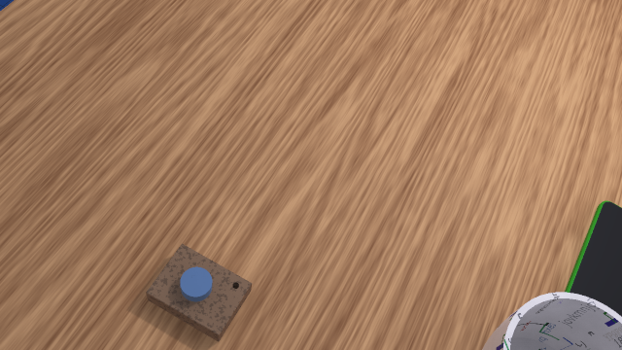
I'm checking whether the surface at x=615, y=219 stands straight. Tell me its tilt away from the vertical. Roughly 90 degrees
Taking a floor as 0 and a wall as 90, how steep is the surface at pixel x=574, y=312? Roughly 88 degrees
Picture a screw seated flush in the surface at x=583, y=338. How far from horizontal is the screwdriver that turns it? Roughly 7 degrees
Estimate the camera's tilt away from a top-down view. Roughly 33 degrees
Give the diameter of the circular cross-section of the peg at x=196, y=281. Roughly 1.0 inches
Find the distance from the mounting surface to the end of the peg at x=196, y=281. Roughly 0.4 inches
